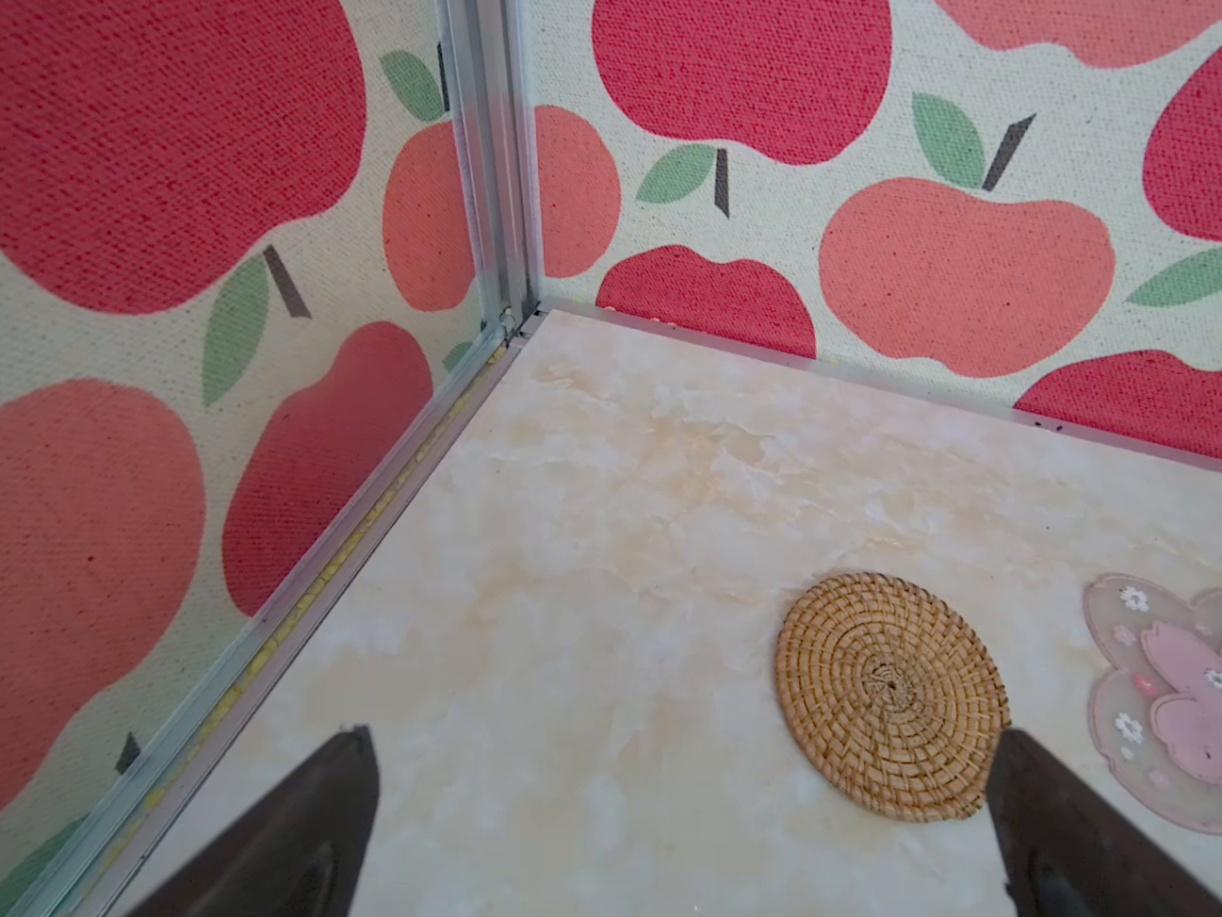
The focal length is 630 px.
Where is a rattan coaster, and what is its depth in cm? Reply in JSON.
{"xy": [891, 697], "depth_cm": 29.1}
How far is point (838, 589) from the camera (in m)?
0.327
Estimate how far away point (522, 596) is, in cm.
31.7
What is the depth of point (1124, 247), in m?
0.398
